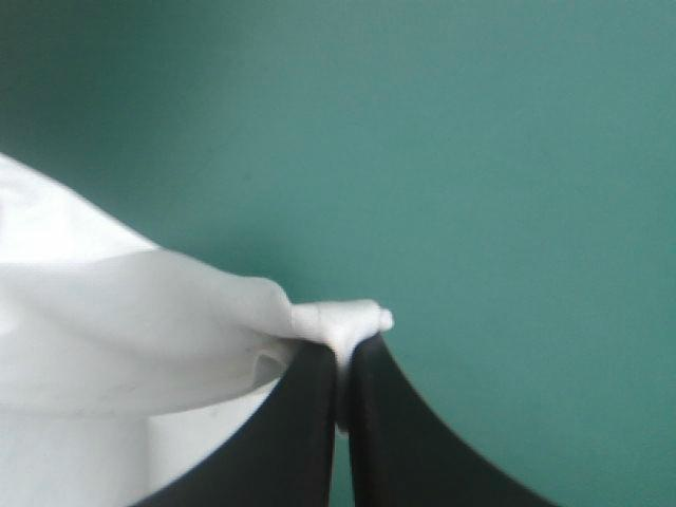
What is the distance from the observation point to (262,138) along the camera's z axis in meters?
0.267

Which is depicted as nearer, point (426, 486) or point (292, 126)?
point (426, 486)

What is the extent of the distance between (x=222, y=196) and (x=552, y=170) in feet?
0.589

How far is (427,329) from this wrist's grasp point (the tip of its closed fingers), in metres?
0.157

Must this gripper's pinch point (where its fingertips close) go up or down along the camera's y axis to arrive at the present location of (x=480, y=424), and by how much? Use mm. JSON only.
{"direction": "down", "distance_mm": 69}

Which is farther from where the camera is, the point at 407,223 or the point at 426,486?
the point at 407,223

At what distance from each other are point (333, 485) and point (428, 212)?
14.5cm

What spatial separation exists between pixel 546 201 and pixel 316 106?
0.136 metres

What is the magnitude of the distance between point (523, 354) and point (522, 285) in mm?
36

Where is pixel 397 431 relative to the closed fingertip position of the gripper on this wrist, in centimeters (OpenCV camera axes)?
(0.8, -0.2, -4.5)

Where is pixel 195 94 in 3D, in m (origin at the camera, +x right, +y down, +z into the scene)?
(-0.071, -0.068, 0.264)

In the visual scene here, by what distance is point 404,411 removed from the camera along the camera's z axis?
0.275ft

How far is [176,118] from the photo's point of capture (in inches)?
10.27

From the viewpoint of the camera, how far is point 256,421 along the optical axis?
80mm

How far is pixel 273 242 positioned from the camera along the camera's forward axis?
0.262 m

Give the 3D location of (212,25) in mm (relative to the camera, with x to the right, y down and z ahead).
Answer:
(-64, -105, 271)

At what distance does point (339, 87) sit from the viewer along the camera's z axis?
277 millimetres

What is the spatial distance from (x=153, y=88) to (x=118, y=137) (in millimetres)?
30

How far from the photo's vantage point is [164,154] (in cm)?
25.8

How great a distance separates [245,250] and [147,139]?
0.237 feet

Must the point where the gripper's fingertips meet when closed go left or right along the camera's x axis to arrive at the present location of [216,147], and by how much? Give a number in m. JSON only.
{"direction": "left", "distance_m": 0.062}

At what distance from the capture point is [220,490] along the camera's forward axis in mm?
61

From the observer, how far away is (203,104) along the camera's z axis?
0.264 meters

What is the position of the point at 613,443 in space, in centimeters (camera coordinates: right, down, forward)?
(14.8, 11.5, 28.2)
